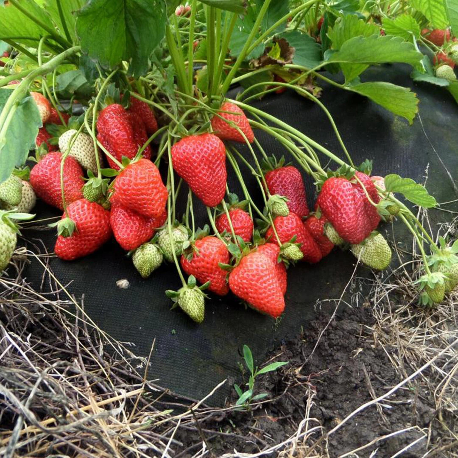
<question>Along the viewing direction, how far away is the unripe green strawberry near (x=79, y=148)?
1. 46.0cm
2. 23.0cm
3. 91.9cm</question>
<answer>1</answer>
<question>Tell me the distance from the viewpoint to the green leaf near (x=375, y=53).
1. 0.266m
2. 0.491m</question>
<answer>2</answer>
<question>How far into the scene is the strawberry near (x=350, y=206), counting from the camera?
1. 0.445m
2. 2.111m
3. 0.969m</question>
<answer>1</answer>
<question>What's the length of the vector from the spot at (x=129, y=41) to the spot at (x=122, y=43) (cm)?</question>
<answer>0.4cm</answer>
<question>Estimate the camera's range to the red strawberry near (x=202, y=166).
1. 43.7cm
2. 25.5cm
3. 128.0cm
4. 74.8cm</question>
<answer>1</answer>
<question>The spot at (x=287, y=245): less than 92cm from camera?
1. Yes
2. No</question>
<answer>1</answer>
